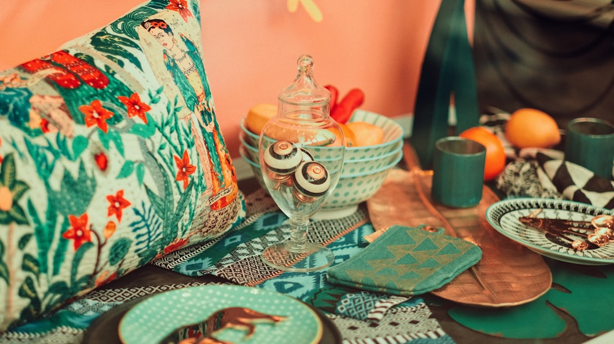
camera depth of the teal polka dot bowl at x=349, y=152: 94 cm
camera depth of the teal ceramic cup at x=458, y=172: 98 cm
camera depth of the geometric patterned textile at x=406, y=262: 85 cm
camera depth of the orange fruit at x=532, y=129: 113 cm
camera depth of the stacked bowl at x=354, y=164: 94 cm
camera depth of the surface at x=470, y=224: 96 cm
